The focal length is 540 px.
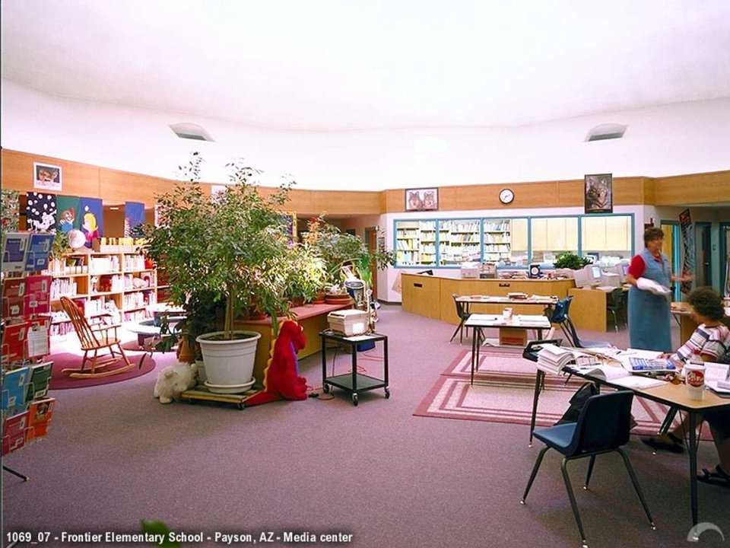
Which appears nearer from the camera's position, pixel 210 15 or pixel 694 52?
pixel 210 15

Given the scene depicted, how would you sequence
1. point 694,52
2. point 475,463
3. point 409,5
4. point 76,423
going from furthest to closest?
point 694,52
point 409,5
point 76,423
point 475,463

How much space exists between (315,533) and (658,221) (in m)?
12.2

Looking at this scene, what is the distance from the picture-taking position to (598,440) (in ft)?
10.1

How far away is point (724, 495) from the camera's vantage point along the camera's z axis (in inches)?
135

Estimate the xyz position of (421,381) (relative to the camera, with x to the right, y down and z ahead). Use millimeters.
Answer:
(668, 1268, 6395)

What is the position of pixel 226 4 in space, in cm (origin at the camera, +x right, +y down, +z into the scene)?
(-199, -386, 779)

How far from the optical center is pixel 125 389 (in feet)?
20.8

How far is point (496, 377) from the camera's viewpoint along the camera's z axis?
6.47 m

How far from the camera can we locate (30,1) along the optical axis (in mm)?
7199

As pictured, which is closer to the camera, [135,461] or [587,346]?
[135,461]

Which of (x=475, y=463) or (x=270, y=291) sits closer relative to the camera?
(x=475, y=463)

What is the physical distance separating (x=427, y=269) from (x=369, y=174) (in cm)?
307

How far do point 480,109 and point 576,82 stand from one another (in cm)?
236

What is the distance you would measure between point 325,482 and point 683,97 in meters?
12.2

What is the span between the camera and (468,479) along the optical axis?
3721 millimetres

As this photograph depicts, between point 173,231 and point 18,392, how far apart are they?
2553 millimetres

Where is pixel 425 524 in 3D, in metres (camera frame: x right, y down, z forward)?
(0.35, 1.45, 3.14)

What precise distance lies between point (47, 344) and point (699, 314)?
4503mm

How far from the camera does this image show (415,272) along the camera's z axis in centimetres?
1392

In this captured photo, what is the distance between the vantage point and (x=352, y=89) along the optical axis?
37.8 feet

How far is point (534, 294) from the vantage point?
983 centimetres

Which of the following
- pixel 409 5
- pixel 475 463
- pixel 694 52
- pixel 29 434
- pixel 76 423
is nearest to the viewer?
pixel 29 434
